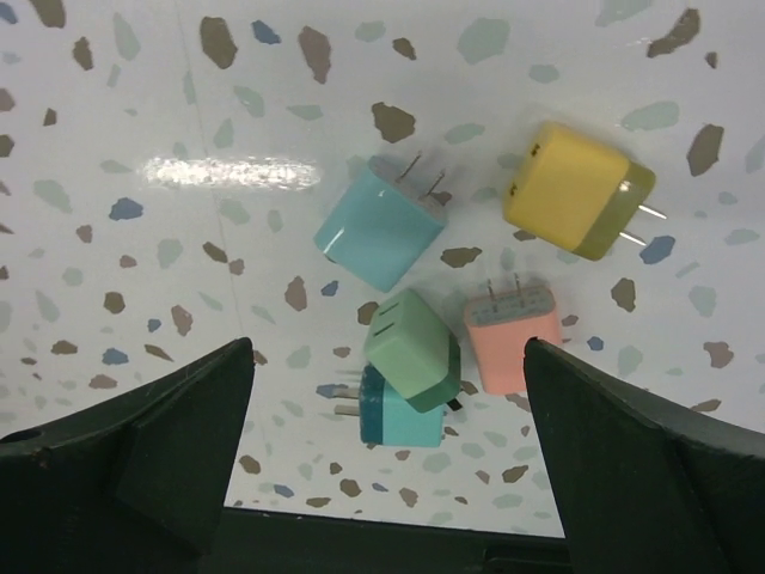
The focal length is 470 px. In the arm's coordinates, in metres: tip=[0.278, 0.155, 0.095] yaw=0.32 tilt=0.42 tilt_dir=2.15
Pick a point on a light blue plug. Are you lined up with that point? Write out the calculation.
Light blue plug: at (377, 227)
Where the gripper would land: (405, 270)
Gap right in the picture ≈ -0.012 m
Gap up in the picture ≈ 0.020 m
Picture right, in the arm's axes = (cos(yaw), sin(yaw)) = (cos(0.32), sin(0.32)) = (0.949, 0.315)
Picture up, in the arm's axes = (-sin(yaw), cos(yaw)) = (-0.315, 0.949)
Move = gap right × picture right + gap up × picture up = -0.012 × (0.949, 0.315) + 0.020 × (-0.315, 0.949) = (-0.018, 0.015) m
Target = tip + move = (0.278, 0.155) + (-0.018, 0.015) = (0.260, 0.170) m
Length of the move = √((-0.018)² + 0.015²) = 0.023 m
Lined up (within 0.02 m)? 0.023 ≥ 0.02, so no
